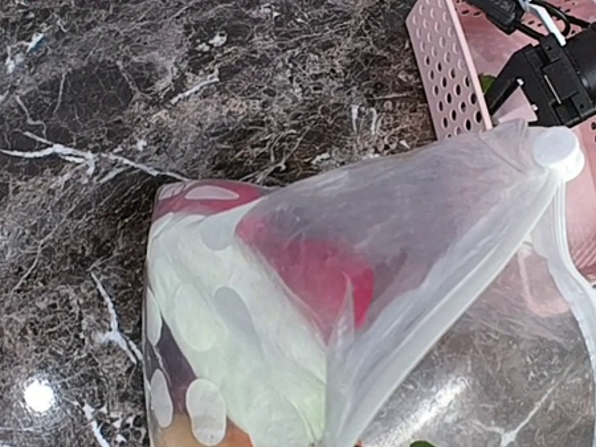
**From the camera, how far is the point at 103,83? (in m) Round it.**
Looking through the camera, the point at 103,83 is about 0.32 meters away.

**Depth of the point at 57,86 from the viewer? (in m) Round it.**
The point at 57,86 sits 0.31 meters from the camera.

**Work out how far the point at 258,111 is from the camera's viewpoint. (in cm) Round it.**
The range from the camera to the point at 258,111 is 35 centimeters.

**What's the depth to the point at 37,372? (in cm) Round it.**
The point at 37,372 lies at roughly 27 centimeters from the camera.

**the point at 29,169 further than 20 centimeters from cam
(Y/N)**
Y

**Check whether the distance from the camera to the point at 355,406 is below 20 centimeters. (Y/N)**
Y

